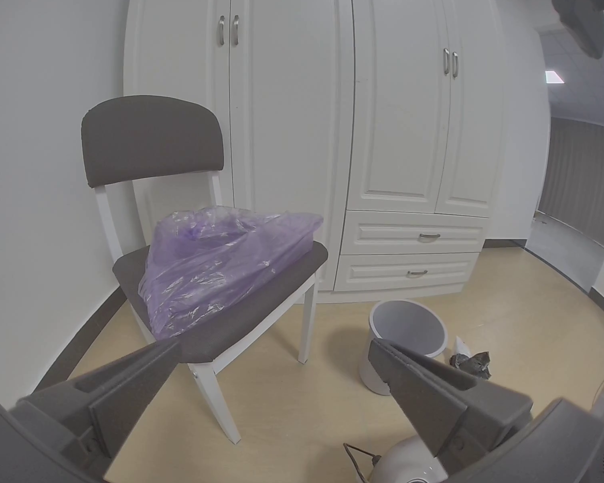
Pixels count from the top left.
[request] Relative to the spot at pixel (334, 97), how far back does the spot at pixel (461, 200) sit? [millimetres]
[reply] 206 millimetres
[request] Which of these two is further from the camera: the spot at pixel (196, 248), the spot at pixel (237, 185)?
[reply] The spot at pixel (237, 185)
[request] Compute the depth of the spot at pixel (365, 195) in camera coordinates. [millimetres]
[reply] 736 millimetres
